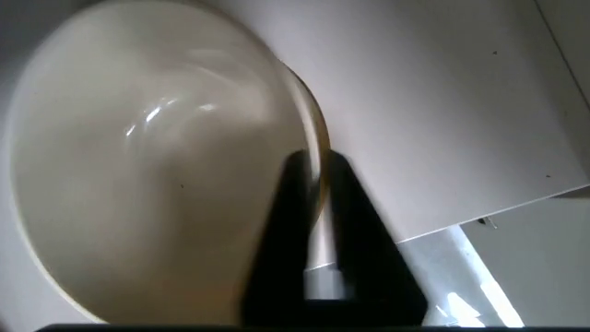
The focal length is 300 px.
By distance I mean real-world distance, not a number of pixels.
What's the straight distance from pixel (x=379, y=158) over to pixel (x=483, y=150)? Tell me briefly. About 2.4 inches, straight-line.
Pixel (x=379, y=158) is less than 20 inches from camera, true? yes
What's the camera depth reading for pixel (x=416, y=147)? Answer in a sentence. That's 7.3 inches.
